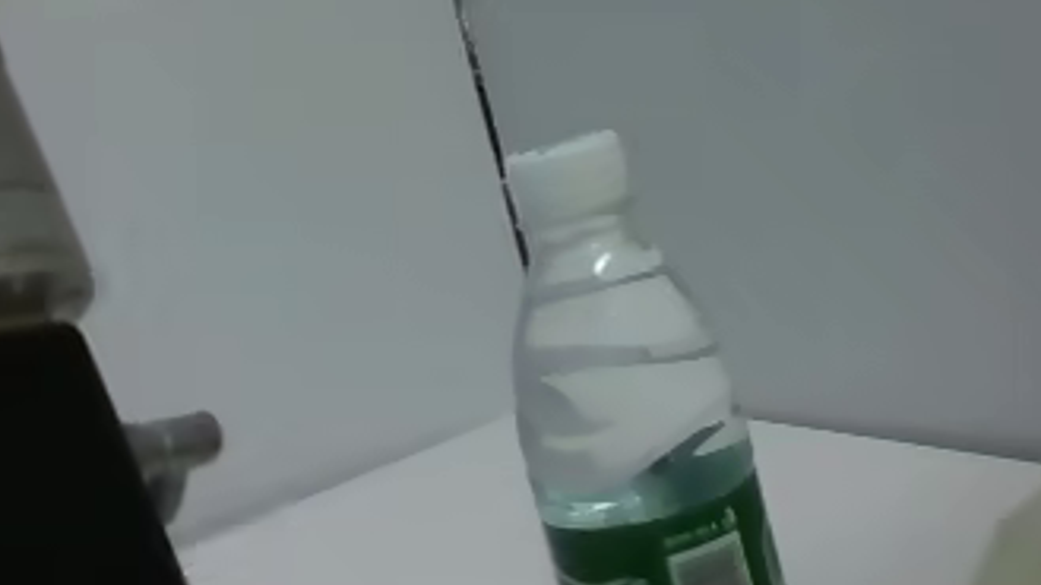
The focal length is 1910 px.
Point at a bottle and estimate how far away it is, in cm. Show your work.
Position in the image: (656, 573)
Edge pixels: (539, 512), (753, 454)
Span in the image = sqrt((753 - 539)^2 + (512 - 454)^2) = 222 px
Actual span ≈ 5.8 cm
Distance = focal length * actual span / span in the image = 1910 * 5.8 / 222 = 49.9 cm
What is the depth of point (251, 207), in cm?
91.0
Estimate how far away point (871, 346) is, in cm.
77.1
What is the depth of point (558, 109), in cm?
91.4
